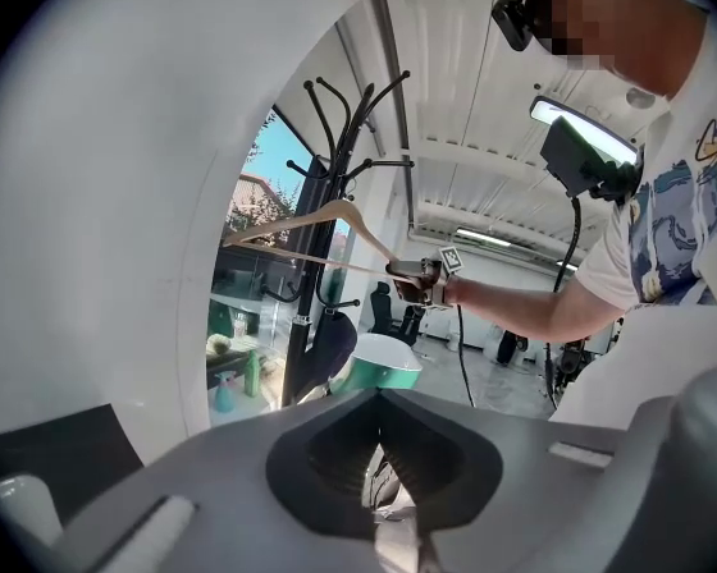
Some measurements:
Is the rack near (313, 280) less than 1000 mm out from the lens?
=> Yes.
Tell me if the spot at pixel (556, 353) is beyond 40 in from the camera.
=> Yes.
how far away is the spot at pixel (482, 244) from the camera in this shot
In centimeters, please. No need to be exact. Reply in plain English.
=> Measured from the camera, the spot at pixel (482, 244) is 357 cm away.
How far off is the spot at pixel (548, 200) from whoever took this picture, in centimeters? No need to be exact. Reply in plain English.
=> Measured from the camera, the spot at pixel (548, 200) is 175 cm away.
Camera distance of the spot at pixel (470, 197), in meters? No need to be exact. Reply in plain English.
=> Along the camera's viewing axis, the spot at pixel (470, 197) is 2.59 m out.
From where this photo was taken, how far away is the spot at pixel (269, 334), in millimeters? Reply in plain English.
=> The camera sees the spot at pixel (269, 334) at a depth of 1301 mm.
